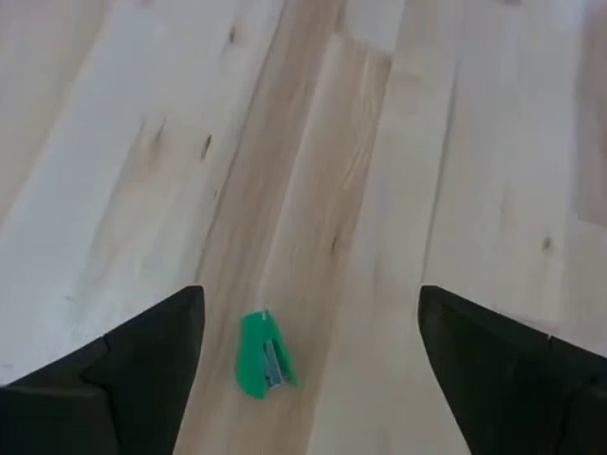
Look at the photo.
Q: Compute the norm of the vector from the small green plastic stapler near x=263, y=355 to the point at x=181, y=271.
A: 6.0cm
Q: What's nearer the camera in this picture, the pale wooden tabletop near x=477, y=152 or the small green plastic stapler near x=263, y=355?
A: the small green plastic stapler
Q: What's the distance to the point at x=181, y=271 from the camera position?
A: 20.6cm
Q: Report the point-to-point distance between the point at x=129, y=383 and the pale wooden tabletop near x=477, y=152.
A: 26.0cm
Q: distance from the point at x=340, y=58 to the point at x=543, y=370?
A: 23.8cm
